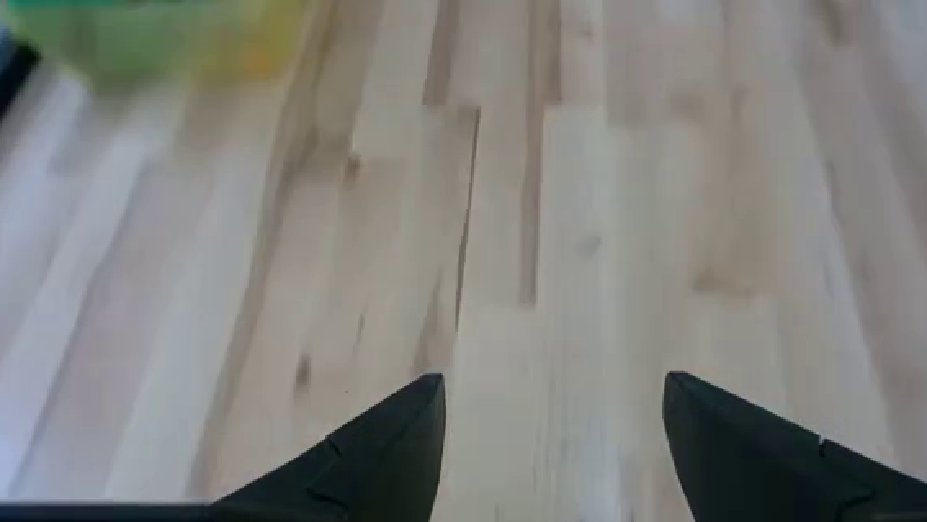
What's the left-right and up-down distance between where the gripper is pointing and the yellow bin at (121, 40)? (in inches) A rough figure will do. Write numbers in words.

Left eleven inches, up four inches

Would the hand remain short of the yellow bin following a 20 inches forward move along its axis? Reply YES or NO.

NO

